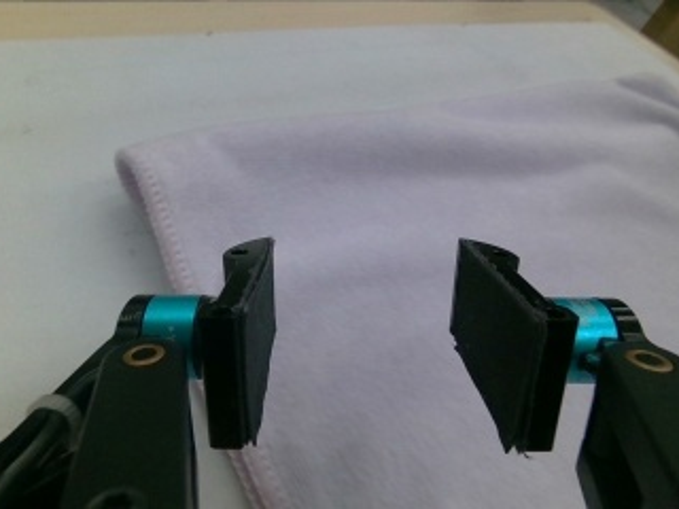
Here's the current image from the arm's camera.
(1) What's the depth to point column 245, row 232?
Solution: 171 mm
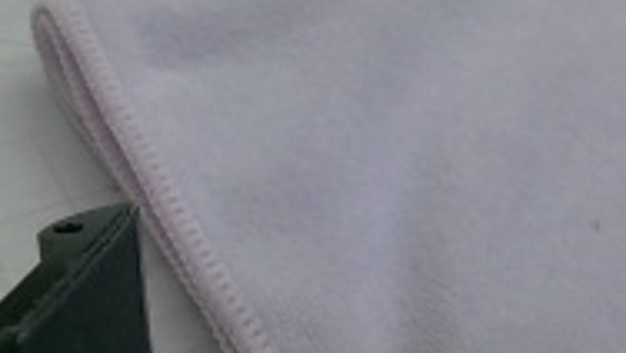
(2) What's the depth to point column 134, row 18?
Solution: 188 mm
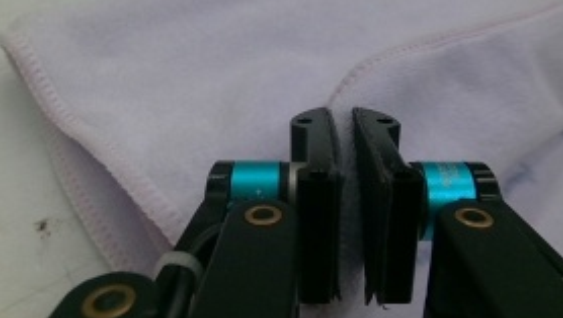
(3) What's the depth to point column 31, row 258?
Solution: 130 mm
